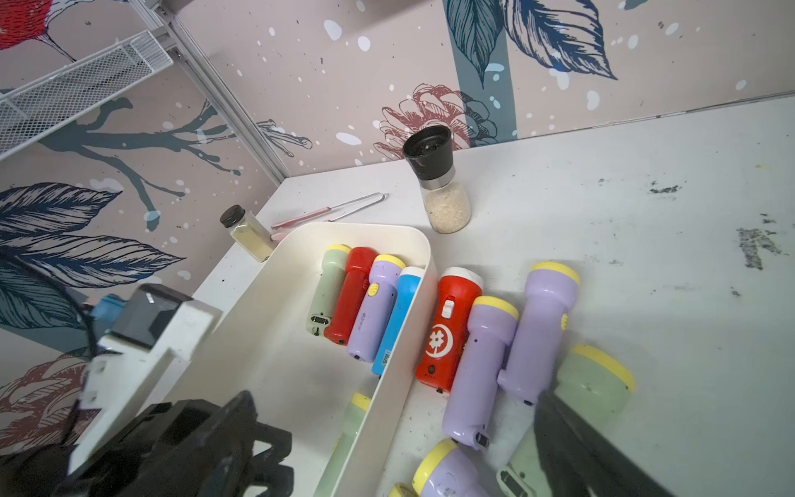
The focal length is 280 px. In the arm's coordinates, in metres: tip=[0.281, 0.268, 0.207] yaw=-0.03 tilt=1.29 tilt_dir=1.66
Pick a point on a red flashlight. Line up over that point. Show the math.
Red flashlight: pixel (362, 256)
Where the gripper would land: (478, 485)
Gap right in the image ≈ -0.106 m
Gap up in the image ≈ 0.233 m
Image right, in the arm's axes = (cos(yaw), sin(yaw)) = (cos(-0.03), sin(-0.03)) = (1.000, -0.030)
Image up, in the arm's axes = (-sin(yaw), cos(yaw)) = (0.030, 1.000)
Move = gap right * image right + gap up * image up = -0.106 * (1.000, -0.030) + 0.233 * (0.030, 1.000) = (-0.099, 0.236) m
Goal = tip + move = (0.281, 0.268) + (-0.099, 0.236) = (0.182, 0.504) m
Length of the move = sqrt((-0.099)^2 + 0.236^2) = 0.256 m
Lined up before the move (within 0.02 m)? 0.256 >= 0.02, so no
